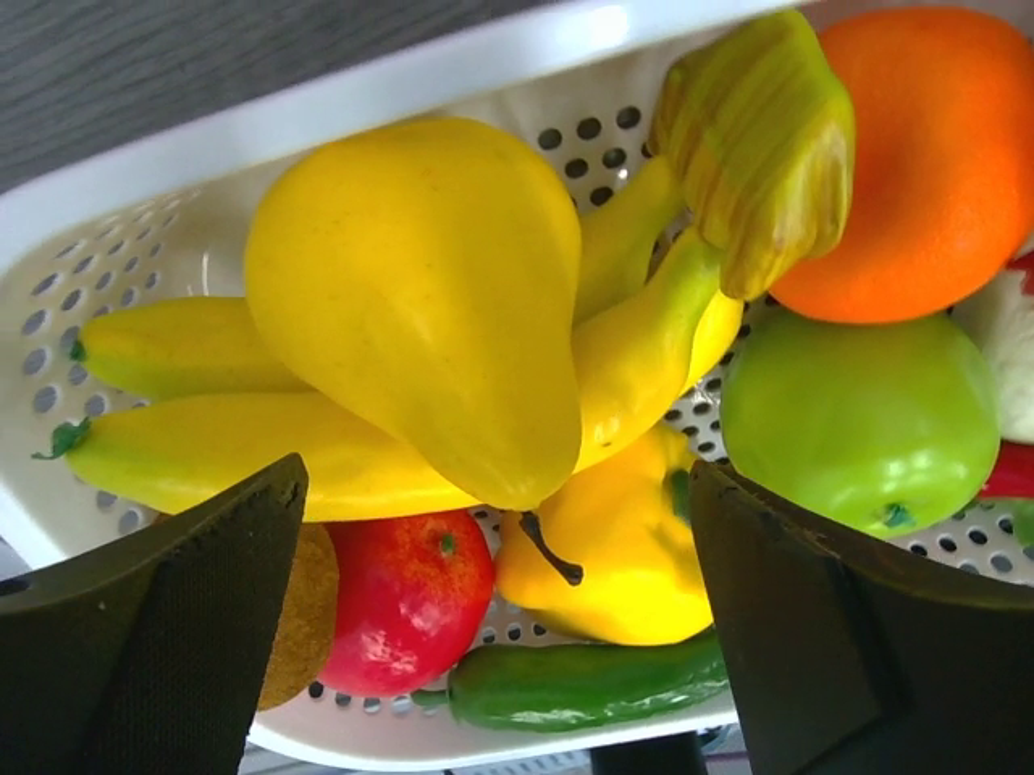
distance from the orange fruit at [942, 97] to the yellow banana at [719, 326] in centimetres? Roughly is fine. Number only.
7
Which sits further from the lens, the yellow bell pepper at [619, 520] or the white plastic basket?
yellow bell pepper
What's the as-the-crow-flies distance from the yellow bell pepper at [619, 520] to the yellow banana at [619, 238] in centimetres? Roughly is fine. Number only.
9
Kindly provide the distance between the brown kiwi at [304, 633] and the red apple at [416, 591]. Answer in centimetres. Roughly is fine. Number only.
4
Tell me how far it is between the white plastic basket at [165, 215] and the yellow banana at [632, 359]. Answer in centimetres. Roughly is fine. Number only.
13
